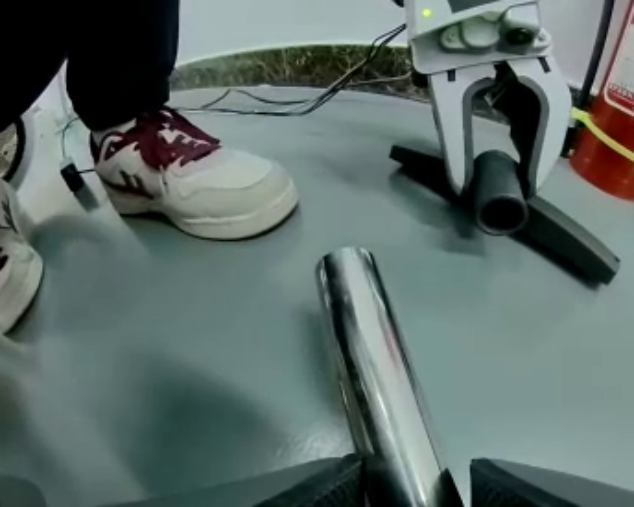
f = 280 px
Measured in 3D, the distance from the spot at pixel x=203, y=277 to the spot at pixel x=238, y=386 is 11.4cm.
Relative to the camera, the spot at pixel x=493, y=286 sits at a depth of 19.1cm.
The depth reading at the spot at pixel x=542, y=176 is 17.8cm.
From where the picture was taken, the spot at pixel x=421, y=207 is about 27.6cm away.
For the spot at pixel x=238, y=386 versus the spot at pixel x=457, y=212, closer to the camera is the spot at pixel x=238, y=386.
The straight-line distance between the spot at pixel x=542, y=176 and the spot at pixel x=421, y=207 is 12.2cm.
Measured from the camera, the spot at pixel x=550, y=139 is 17.1cm away.
